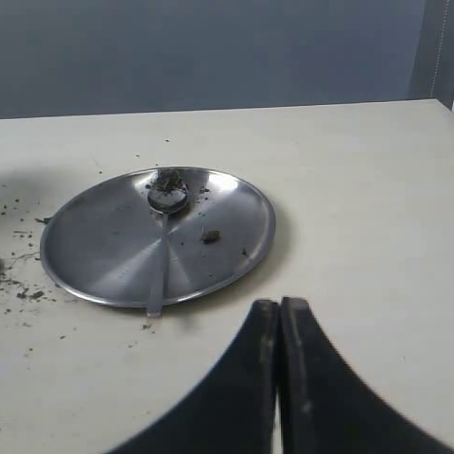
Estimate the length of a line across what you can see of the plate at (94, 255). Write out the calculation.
True span ≈ 19.9 cm
Opposite edges: (54, 280), (262, 193)
Apparent span = sqrt((262 - 54)^2 + (280 - 193)^2) = 225 px
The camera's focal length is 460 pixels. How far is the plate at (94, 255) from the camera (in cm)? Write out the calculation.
Distance from the camera = focal length * true span / apparent span = 460 * 19.9 / 225 = 40.7 cm
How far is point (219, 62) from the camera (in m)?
0.880
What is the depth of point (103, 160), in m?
0.558
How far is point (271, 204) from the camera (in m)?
0.486
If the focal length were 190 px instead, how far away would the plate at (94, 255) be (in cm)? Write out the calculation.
Distance from the camera = focal length * true span / apparent span = 190 * 19.9 / 225 = 16.8 cm
